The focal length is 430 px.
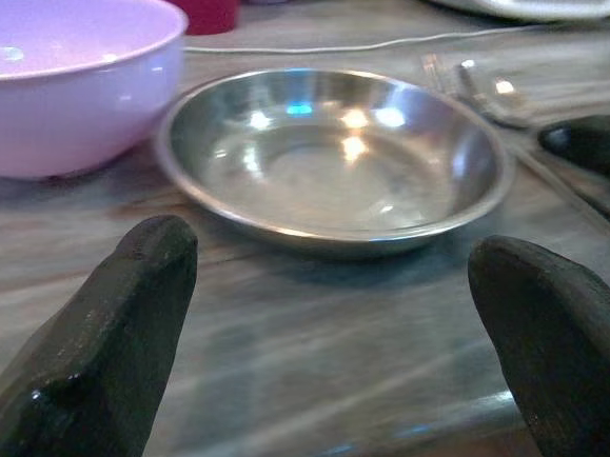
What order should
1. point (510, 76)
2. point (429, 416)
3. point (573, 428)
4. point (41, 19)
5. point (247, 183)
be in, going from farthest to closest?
point (510, 76) → point (41, 19) → point (247, 183) → point (429, 416) → point (573, 428)

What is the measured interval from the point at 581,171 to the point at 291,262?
0.177 meters

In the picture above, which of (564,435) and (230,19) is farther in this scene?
(230,19)

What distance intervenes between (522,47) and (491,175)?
0.309m

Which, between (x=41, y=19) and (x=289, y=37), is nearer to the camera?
(x=41, y=19)

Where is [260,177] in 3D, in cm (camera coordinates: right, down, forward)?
(-2.1, -2.4, 20.1)

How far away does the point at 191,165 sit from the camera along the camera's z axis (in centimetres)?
18.5

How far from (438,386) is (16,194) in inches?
7.22

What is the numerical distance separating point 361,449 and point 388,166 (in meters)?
0.138

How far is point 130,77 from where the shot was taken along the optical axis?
0.503ft

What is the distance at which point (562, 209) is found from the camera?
207 millimetres

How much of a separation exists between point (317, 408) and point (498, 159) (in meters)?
0.130

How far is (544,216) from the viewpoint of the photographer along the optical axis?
201mm

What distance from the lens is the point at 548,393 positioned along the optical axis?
0.240 ft

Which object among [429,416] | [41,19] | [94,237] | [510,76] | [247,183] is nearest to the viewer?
[429,416]

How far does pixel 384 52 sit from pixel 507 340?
334 mm

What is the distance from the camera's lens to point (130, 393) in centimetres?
6.6

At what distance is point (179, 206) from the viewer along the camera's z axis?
18.4 cm

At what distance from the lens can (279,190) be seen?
19.7 centimetres

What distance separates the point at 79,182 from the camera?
0.628 feet

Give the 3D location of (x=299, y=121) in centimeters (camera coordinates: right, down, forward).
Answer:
(-0.3, -5.8, 23.3)

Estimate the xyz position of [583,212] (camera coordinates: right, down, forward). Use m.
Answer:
(0.134, -0.008, 0.206)

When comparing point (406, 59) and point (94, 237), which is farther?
point (406, 59)
